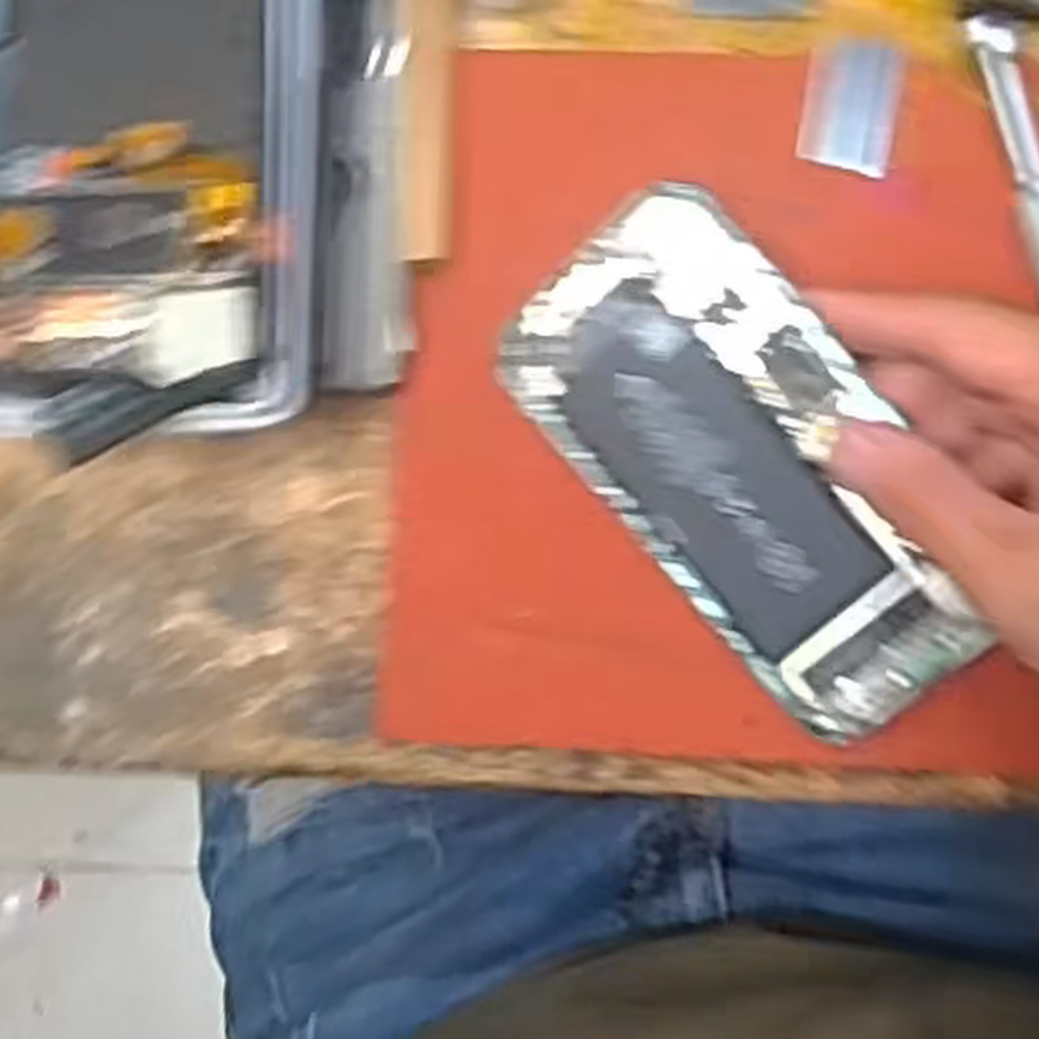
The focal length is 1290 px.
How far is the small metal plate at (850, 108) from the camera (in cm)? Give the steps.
Edges: (863, 38), (839, 169)
True size across the line of sight ≈ 3.8 cm
Size in the image = √((863 - 839)² + (169 - 38)²) = 133 px
Distance = focal length × true size / size in the image = 1290 × 3.8 / 133 = 36.9 cm
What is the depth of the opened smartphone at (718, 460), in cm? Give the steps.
Edges: (575, 251), (948, 677)
True size across the line of sight ≈ 15.5 cm
Size in the image = √((948 - 575)² + (677 - 251)²) = 566 px
Distance = focal length × true size / size in the image = 1290 × 15.5 / 566 = 35.3 cm
